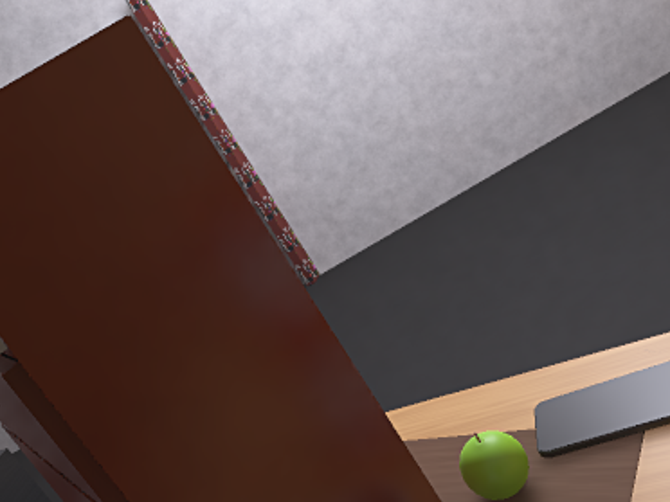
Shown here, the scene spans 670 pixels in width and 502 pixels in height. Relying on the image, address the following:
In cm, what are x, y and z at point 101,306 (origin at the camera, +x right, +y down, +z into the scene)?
(-14.1, 3.3, 45.9)

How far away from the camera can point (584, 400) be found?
74.4cm

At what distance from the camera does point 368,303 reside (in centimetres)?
285.6

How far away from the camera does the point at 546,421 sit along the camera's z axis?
0.745 metres

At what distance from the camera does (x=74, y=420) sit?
44.8 cm

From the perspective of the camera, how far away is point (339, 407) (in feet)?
1.816

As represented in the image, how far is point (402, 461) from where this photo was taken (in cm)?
58.4

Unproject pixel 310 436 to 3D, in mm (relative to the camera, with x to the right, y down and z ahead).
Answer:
(-18, 129, 539)

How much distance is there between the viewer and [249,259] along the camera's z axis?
20.34 inches

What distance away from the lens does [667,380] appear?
71.0 centimetres

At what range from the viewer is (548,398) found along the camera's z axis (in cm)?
78.9

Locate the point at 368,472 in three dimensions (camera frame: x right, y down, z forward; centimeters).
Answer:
(2.3, 16.0, 56.6)
